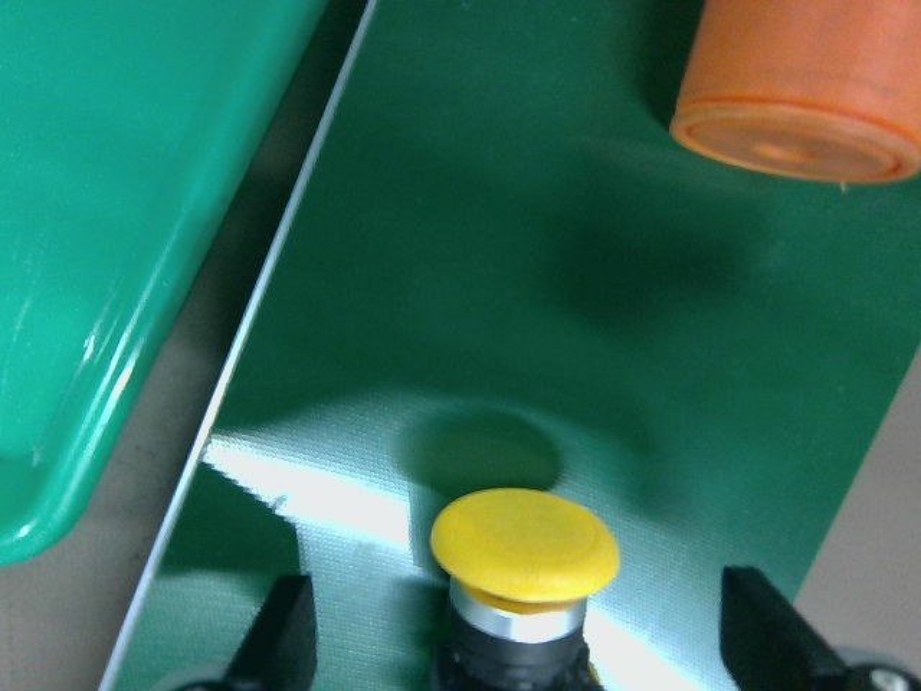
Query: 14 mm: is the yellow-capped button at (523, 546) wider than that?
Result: yes
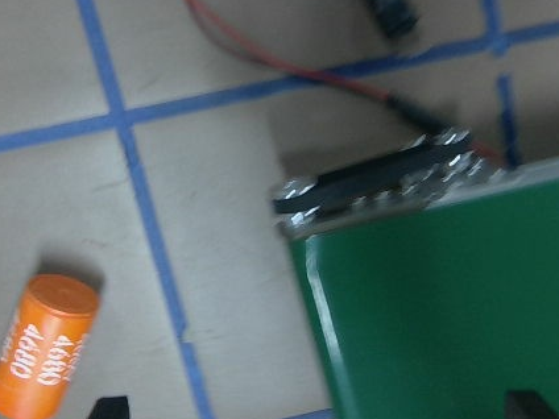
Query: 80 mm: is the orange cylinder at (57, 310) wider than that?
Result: no
